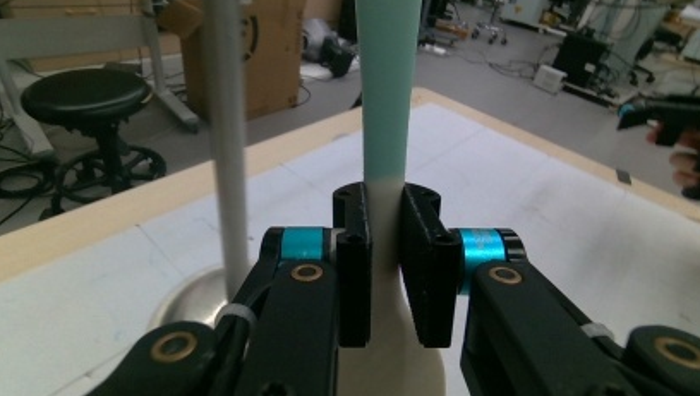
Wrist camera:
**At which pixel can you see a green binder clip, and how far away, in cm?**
No green binder clip in view, so I can't say.

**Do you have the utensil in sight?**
Yes

